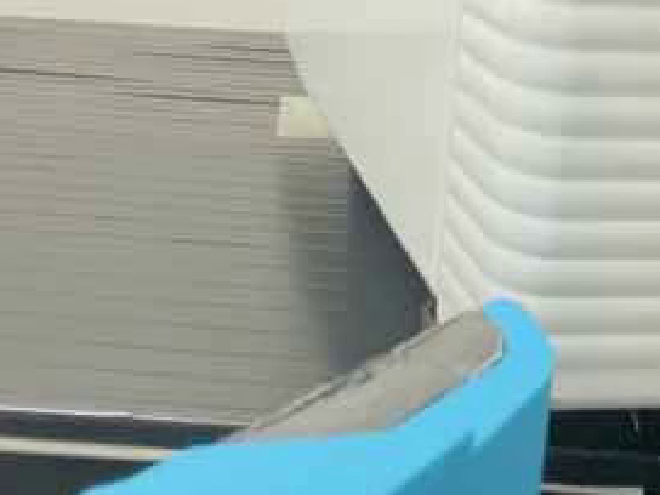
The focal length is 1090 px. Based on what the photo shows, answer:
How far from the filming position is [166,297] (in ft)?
1.170

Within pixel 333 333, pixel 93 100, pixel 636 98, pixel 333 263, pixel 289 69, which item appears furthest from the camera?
pixel 289 69

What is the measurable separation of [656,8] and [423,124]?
0.080m

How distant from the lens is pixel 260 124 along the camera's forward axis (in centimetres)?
57.4

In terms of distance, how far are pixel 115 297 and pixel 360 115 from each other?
0.098 meters

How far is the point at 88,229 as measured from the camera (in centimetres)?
41.4

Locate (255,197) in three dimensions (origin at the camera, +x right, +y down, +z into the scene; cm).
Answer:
(-3.1, -2.1, 45.7)

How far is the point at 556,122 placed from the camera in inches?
7.61

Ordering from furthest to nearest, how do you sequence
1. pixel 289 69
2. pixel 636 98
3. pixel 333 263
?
pixel 289 69, pixel 333 263, pixel 636 98

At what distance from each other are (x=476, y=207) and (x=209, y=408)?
0.356 ft

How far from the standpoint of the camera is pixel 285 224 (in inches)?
16.92

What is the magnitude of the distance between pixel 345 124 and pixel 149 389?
4.76 inches

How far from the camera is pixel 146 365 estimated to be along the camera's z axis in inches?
12.30

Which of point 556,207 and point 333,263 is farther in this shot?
point 333,263

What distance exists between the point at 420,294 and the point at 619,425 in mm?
98

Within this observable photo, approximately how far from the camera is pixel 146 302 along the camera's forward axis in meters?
0.352

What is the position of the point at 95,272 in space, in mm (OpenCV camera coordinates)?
(-79, 8, 374)

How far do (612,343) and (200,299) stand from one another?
17.5 cm

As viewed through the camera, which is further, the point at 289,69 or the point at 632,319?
the point at 289,69

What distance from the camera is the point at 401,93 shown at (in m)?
0.280

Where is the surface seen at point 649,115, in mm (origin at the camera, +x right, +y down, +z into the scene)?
(57, -24, 193)

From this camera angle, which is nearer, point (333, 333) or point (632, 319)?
point (632, 319)

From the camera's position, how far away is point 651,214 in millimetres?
201
